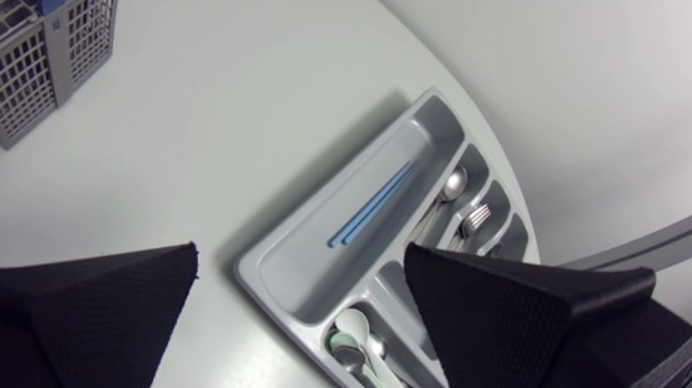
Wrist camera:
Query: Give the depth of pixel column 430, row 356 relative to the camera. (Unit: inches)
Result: 12.7 in
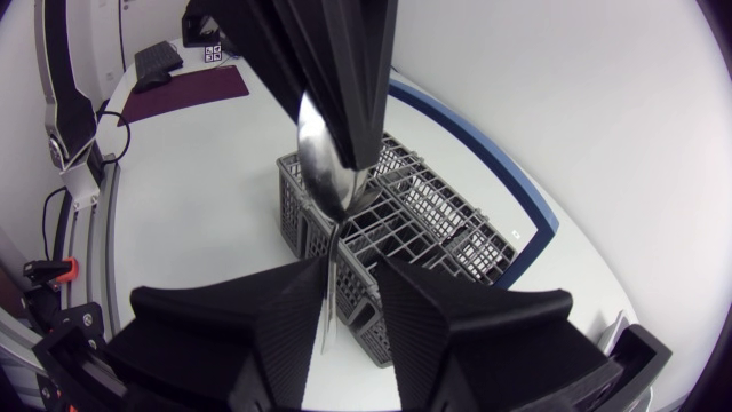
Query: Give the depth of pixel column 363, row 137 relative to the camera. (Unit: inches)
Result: 3.0 in
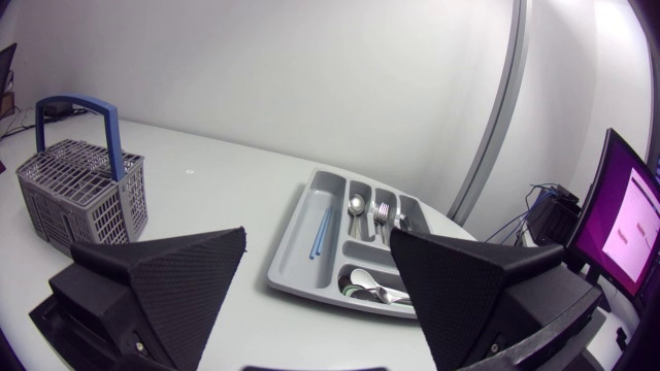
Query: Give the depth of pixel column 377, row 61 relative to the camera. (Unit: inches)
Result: 26.8 in
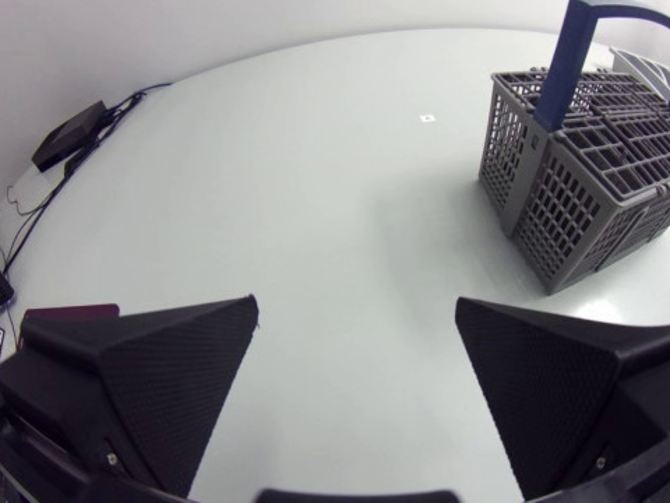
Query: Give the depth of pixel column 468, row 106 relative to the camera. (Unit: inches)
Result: 14.5 in
